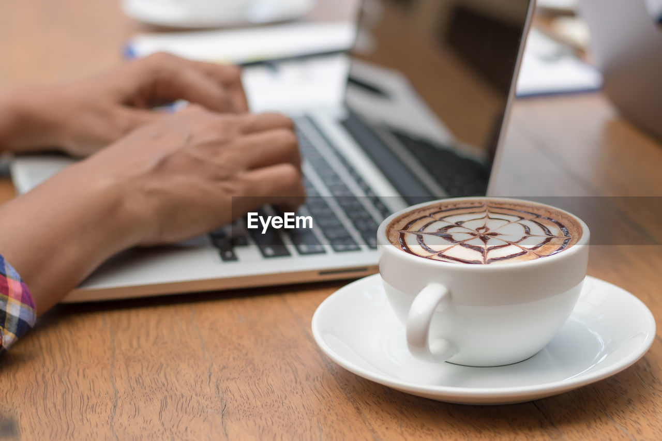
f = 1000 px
Measured point to point, the white coffee cup @ <480, 301> and the white saucer @ <535, 377> are 49 mm apart.
End to end, the white saucer spans about 157 mm.
The white coffee cup measures 84 mm across.
The white saucer has a depth from the camera of 459 mm.
The white coffee cup appears at a camera distance of 442 mm.
